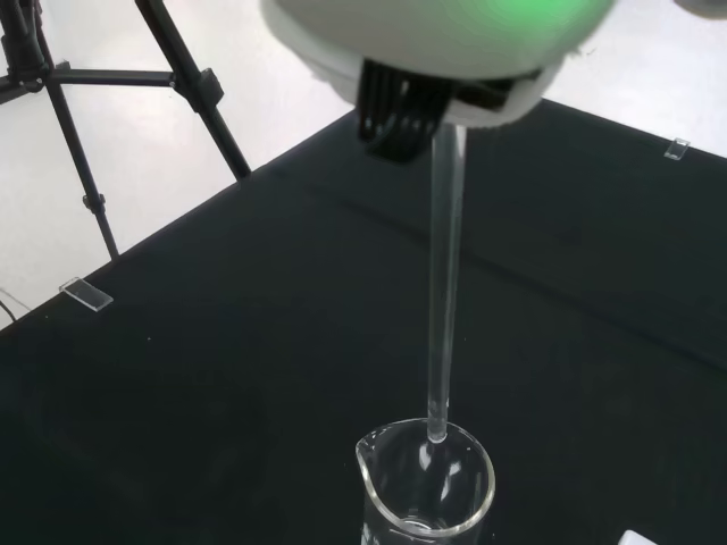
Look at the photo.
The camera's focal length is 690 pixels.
[request] Does pixel (693, 193) sit beyond the 40 cm mark from the camera? (Y/N)
[reply] Y
[request] Which is nearest the camera out of pixel (161, 454) and pixel (531, 204)?
[reply] Pixel (161, 454)
[request] I want to know how far pixel (531, 204) is from pixel (19, 492).
[reply] 50.9 cm
[request] Estimate depth: pixel (19, 492).
[reply] 44.5 cm
[request] Which is nearer to the camera, would you say: pixel (692, 99) or pixel (651, 416)?
[reply] Pixel (651, 416)
